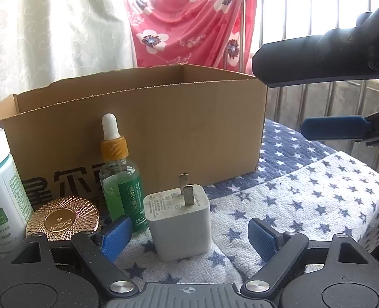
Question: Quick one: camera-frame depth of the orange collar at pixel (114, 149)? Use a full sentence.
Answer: The orange collar at pixel (114, 149) appears at a camera distance of 14.7 centimetres.

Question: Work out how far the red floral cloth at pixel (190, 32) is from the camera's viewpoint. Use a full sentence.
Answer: Looking through the camera, the red floral cloth at pixel (190, 32) is about 121.2 centimetres away.

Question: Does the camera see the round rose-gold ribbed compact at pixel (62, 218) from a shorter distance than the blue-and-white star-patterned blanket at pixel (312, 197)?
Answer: Yes.

